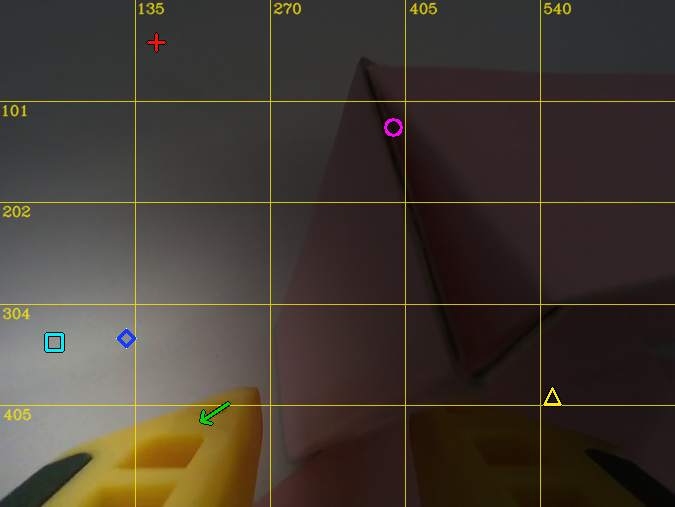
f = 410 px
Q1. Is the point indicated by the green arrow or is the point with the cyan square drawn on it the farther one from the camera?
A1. The more distant is the point with the cyan square drawn on it.

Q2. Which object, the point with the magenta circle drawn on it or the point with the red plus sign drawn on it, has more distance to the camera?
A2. The point with the red plus sign drawn on it is the more distant one.

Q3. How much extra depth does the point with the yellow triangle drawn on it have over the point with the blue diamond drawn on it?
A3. Approximately 3.0 centimetres.

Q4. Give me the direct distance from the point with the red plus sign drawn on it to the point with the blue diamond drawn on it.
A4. Just about 13.0 centimetres.

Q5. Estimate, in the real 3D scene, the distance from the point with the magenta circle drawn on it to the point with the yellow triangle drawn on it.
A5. I'd say 13.7 centimetres.

